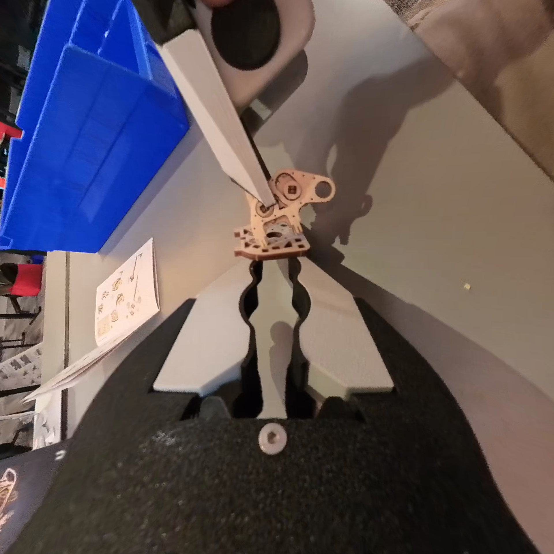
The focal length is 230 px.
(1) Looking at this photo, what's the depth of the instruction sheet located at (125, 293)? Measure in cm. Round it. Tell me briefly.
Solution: 29 centimeters or so.
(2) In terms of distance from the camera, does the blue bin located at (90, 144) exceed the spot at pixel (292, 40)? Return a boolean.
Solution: true
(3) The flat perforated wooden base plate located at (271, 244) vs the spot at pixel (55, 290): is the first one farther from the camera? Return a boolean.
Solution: false
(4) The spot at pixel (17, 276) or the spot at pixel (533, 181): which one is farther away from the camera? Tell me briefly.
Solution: Probably the spot at pixel (17, 276).
